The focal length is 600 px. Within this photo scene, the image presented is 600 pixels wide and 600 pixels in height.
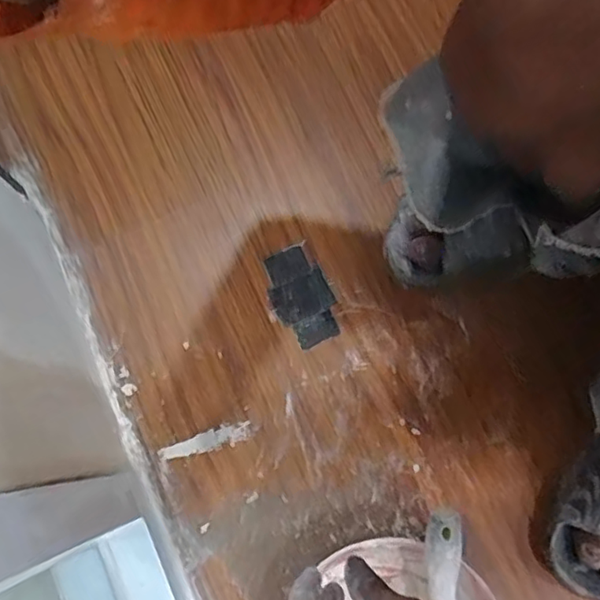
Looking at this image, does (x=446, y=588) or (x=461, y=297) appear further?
(x=461, y=297)

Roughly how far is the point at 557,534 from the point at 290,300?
35.8 cm

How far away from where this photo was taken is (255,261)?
68.1cm

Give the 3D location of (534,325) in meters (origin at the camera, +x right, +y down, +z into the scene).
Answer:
(0.256, 0.028, 0.659)

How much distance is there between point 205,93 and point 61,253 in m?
0.24

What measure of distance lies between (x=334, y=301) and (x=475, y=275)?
15.7 cm

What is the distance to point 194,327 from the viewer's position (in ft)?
2.19

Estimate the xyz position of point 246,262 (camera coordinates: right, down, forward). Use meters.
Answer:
(-0.060, -0.042, 0.681)

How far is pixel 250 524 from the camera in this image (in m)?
0.62

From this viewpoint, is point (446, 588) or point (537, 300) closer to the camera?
point (446, 588)

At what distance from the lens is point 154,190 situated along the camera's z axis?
69.7cm

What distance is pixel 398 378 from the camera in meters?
0.66

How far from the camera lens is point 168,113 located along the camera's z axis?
66.9 centimetres

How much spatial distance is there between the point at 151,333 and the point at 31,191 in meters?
0.21

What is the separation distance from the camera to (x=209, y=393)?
0.65m

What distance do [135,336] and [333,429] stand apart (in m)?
0.24

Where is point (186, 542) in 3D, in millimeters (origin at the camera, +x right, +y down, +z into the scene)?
(-115, 246, 612)

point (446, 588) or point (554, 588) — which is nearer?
point (446, 588)

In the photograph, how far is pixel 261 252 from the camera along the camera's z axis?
2.244 feet

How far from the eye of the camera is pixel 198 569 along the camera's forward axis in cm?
60.8

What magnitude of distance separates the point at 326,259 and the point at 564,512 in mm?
354
